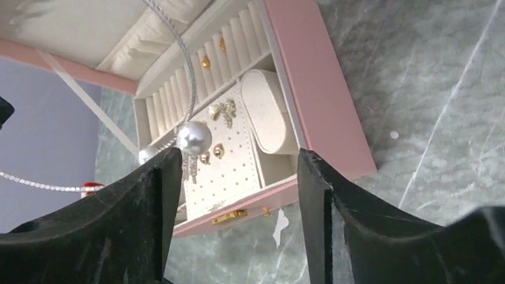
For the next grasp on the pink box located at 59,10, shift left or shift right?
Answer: Left
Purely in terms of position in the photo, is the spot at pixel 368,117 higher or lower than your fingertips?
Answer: Higher
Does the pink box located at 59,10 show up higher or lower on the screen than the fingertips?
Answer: Higher
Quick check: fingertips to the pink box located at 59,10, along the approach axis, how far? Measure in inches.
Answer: 8.7 inches
